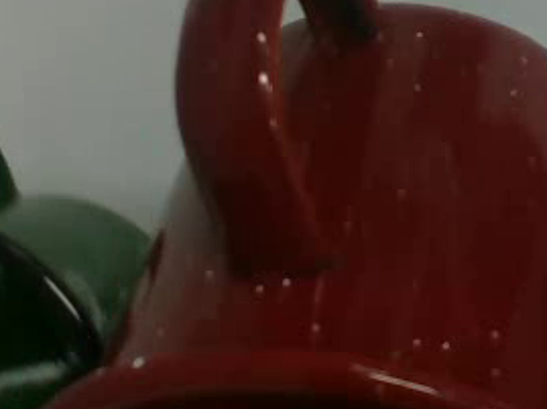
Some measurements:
<question>If I drew a straight line from point (143,123) to point (411,237), how long would it be? [centimeters]</question>
<answer>20.3</answer>
<question>Check: point (90,157) nearer than 24cm to camera?</question>
<answer>No.</answer>
<question>What's the z-distance of point (29,377) from the camera? [centimeters]</question>
<answer>34.8</answer>
